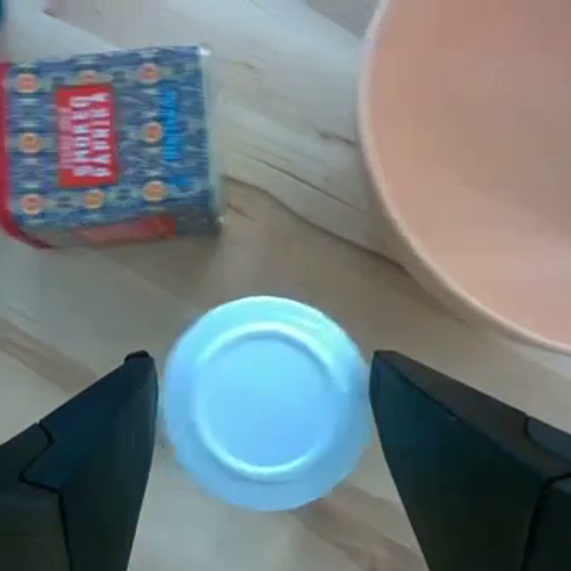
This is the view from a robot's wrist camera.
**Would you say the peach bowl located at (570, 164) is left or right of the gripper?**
right

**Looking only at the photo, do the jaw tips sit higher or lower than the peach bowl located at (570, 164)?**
lower

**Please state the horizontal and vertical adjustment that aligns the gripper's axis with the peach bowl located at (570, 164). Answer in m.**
0.128 meters to the right, 0.029 meters up

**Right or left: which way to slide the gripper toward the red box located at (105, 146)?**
left

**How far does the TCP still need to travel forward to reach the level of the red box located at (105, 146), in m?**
0.101 meters

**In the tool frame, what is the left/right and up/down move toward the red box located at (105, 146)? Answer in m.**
0.053 meters to the left, 0.037 meters up

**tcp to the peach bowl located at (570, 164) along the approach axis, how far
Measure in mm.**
120 millimeters

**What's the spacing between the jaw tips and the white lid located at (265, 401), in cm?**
0.5 centimeters

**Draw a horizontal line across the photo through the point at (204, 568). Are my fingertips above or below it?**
above

